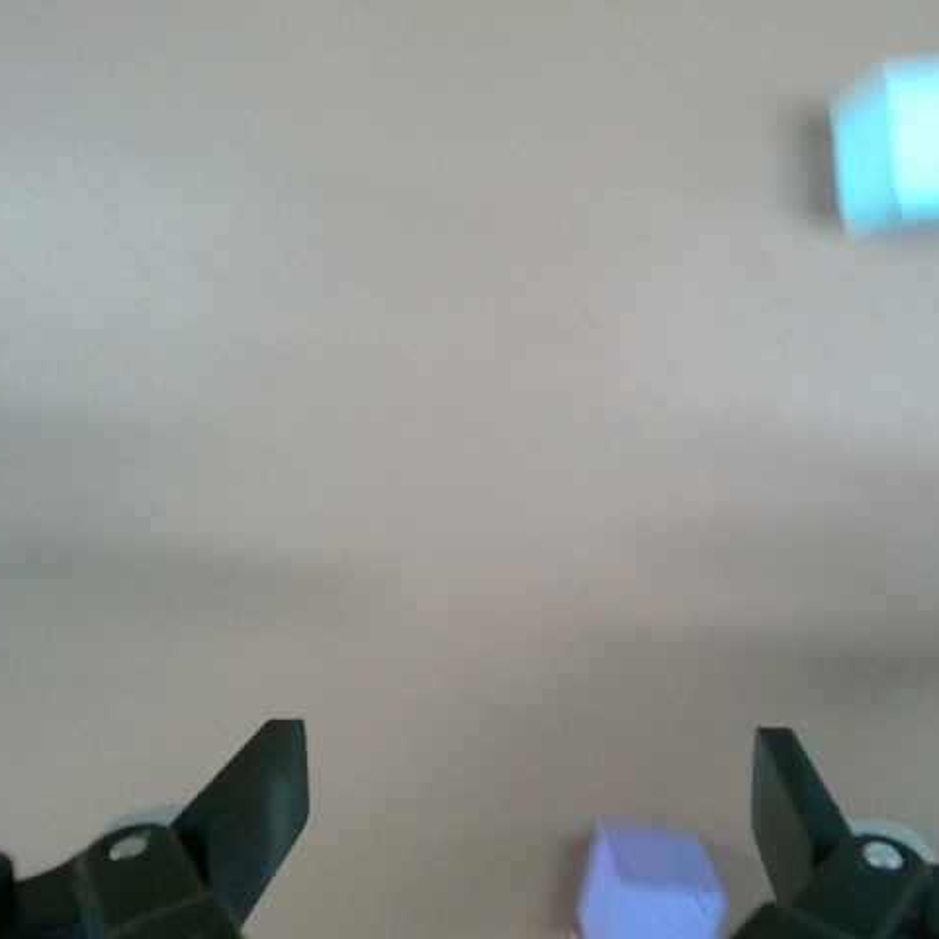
can u tell if the purple block is left or right of gripper right
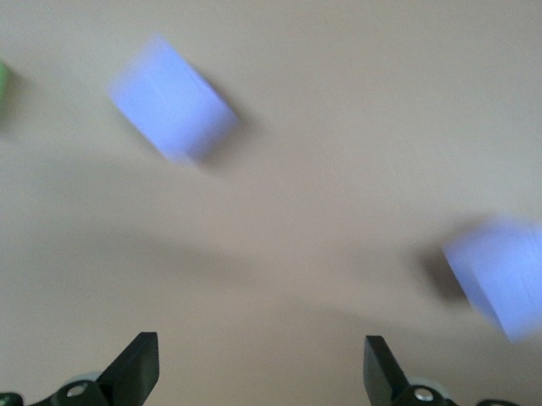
can u tell if the purple block located at <161, 94> is left or right of gripper left
